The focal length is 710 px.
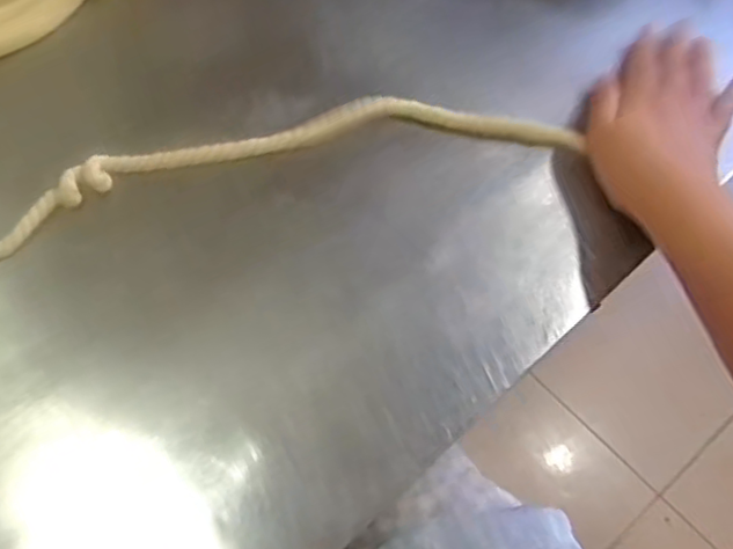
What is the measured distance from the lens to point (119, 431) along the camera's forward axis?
390 millimetres

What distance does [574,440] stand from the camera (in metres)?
1.129

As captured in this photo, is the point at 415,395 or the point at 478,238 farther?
the point at 478,238

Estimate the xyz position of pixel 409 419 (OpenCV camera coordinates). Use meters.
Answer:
(0.025, 0.089, 0.432)

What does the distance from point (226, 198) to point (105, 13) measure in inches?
7.38

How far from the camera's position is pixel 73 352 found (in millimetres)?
401

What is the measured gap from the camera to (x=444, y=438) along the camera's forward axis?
433 millimetres

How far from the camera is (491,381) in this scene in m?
0.455

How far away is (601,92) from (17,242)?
0.409 metres

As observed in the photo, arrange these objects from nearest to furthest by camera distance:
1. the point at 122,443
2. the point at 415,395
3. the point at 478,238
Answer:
the point at 122,443 < the point at 415,395 < the point at 478,238

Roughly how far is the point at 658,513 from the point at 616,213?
2.482 feet

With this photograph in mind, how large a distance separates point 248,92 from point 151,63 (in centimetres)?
7.7

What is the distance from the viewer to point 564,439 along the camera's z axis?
1133 mm

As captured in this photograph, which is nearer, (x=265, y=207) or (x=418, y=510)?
(x=265, y=207)

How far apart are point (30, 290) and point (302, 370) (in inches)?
6.90

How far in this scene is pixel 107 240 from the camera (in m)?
0.438

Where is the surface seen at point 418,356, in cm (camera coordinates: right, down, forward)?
(3.1, 5.3, 45.1)

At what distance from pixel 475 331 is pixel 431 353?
1.30 inches

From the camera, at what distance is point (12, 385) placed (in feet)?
1.263

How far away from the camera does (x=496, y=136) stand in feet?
1.722

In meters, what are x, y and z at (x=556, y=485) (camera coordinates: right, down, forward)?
(0.288, 0.331, 1.126)

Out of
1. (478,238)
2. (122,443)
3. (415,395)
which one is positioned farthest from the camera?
(478,238)
